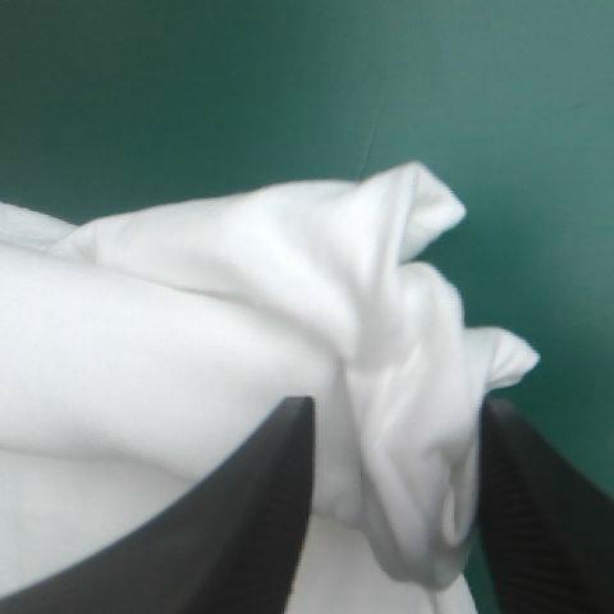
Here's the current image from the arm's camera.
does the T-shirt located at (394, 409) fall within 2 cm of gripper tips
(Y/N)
Y

